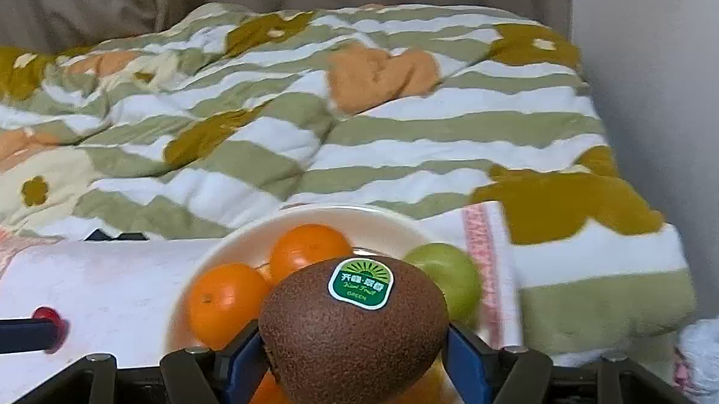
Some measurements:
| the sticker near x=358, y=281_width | 1.7cm |
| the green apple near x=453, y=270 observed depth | 23.0cm |
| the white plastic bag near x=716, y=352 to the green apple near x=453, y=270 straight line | 53.9cm |
